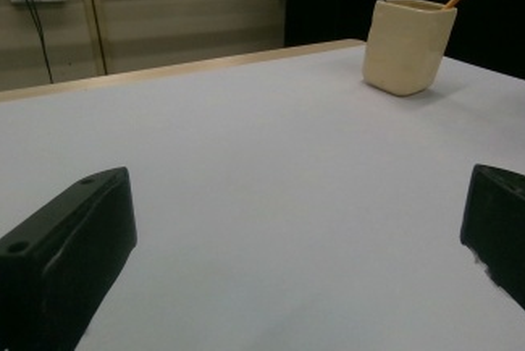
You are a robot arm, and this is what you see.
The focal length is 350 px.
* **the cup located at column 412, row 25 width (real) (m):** 0.102
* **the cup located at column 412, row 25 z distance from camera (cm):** 42.1
